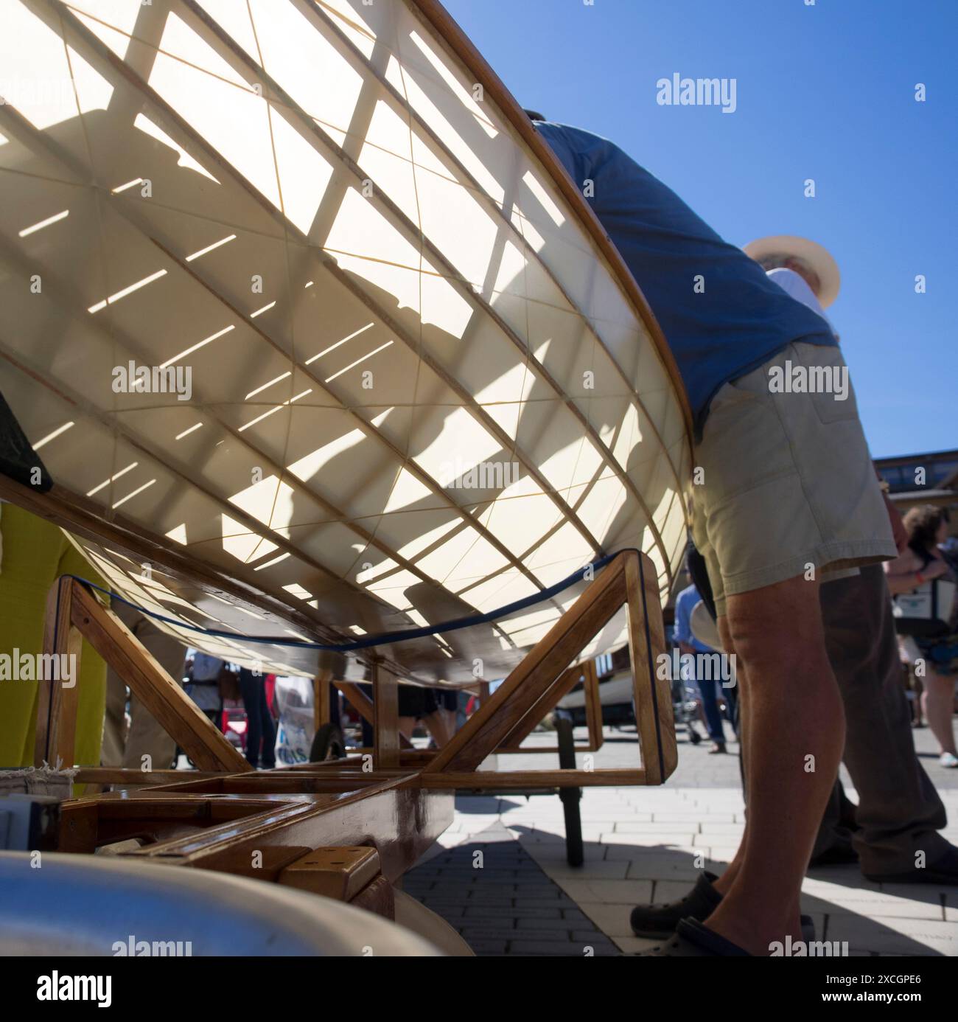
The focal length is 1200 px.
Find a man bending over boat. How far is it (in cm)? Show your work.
Position in the image: (754, 516)
Edges: (619, 148), (796, 939)
Size in the image = √((796 − 619)² + (939 − 148)²) = 811 px
Actual size ≈ 128.6 cm
Depth = focal length × actual size ÷ size in the image = 1200 × 128.6 ÷ 811 = 190.3 cm
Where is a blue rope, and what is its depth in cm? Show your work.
Position in the image: (382, 635)
Edges: (76, 579), (619, 550)
Size in the image = √((619 − 76)² + (579 − 550)²) = 544 px
Actual size ≈ 92.2 cm
Depth = focal length × actual size ÷ size in the image = 1200 × 92.2 ÷ 544 = 203.4 cm
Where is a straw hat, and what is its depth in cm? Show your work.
Position in the image: (805, 254)
Edges: (758, 238), (841, 281)
Size in the image = √((841 − 758)² + (281 − 238)²) = 93 px
Actual size ≈ 26.2 cm
Depth = focal length × actual size ÷ size in the image = 1200 × 26.2 ÷ 93 = 338.1 cm
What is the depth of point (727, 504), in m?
1.964
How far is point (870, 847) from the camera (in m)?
2.442
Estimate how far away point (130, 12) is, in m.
1.390
